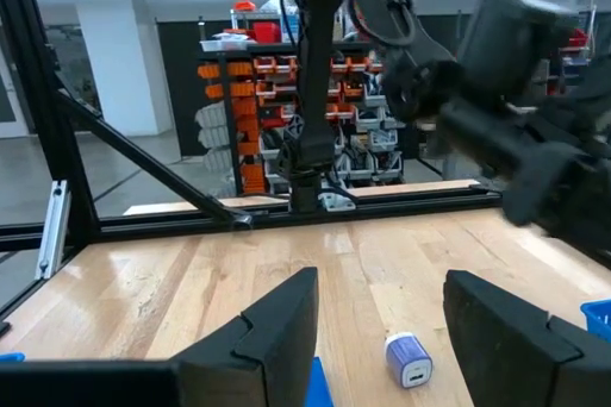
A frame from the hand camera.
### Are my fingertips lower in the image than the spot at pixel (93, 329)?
no

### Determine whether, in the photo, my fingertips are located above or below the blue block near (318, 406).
above

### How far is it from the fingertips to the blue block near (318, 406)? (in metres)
~0.218 metres

